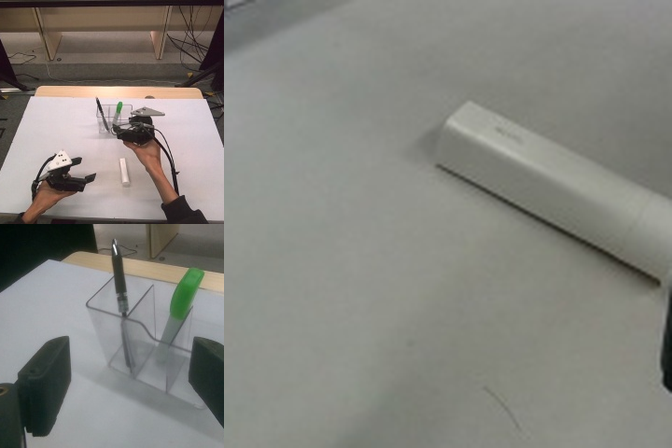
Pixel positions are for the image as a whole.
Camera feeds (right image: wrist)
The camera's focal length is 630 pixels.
the tube at (566, 189) observed depth = 20.8 cm
d_depth(the surface at (410, 15), the surface at (268, 412)) = 14.9 cm
est. distance the tube at (566, 189) to the surface at (308, 33) = 13.9 cm
camera proximity the surface at (335, 154) vs the surface at (335, 299) = the surface at (335, 299)
nearer of the surface at (308, 33) and the surface at (398, 316) = the surface at (398, 316)
estimated depth of the surface at (352, 230) = 20.1 cm
